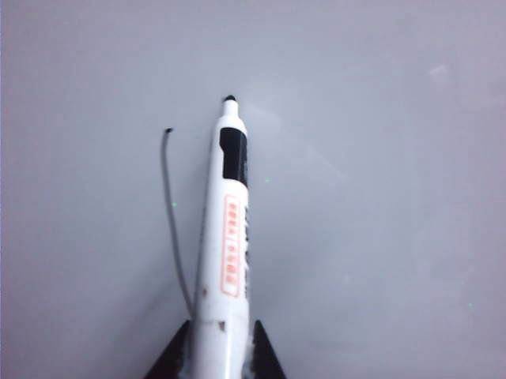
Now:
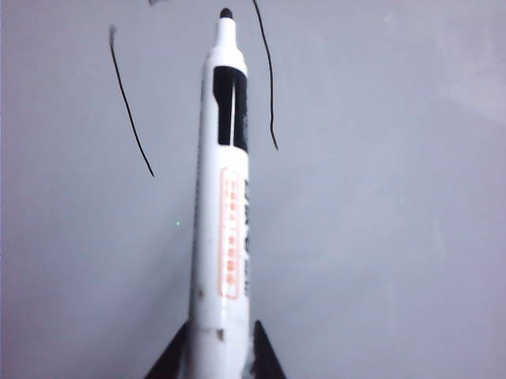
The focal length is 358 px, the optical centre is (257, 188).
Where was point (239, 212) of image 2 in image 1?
moved
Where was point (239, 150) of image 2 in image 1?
moved
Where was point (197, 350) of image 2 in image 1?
on the gripper
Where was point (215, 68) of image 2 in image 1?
moved
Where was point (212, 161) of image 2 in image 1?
moved
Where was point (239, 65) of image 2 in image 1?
moved
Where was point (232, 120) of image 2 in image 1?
moved
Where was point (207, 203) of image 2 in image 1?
moved
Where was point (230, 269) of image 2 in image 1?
moved
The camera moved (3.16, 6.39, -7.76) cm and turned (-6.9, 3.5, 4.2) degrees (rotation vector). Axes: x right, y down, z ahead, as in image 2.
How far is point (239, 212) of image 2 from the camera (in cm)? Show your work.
In image 1: it moved, so can't triangulate
Depth by eye ≈ 8.4 cm
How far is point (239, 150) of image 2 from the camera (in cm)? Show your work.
In image 1: it moved, so can't triangulate
Depth by eye ≈ 8.9 cm
